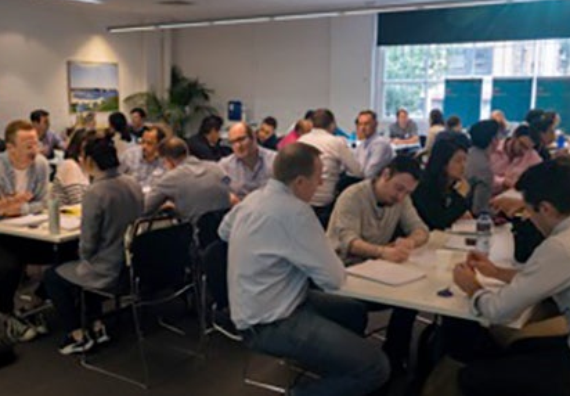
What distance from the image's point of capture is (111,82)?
13.0 meters

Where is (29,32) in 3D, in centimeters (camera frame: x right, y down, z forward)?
(-462, -300, 1112)

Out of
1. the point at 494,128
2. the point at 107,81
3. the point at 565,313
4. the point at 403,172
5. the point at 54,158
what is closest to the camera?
the point at 565,313

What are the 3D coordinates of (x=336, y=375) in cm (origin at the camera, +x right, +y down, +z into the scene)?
(22, 76, 271)

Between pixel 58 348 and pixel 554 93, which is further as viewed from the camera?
pixel 554 93

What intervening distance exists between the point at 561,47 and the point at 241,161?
7.97 m

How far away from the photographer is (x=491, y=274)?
9.07ft

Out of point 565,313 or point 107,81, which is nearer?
point 565,313

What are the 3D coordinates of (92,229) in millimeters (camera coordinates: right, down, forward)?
(-1093, 176, 3507)

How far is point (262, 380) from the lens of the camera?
11.9 feet

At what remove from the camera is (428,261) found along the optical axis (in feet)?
10.4

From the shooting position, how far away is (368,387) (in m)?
2.71

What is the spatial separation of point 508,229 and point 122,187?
7.73 ft

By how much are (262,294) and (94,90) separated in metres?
10.9

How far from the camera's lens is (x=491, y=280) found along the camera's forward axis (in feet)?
9.11

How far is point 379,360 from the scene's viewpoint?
271cm

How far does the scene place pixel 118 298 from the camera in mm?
3886

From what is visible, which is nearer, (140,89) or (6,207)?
(6,207)

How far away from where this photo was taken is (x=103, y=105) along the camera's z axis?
1277 cm

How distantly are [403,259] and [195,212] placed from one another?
1.58m

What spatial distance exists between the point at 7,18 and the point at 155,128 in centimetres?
665

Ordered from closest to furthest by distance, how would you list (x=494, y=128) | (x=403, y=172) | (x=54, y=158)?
(x=403, y=172) → (x=494, y=128) → (x=54, y=158)

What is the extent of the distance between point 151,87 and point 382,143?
8.66m
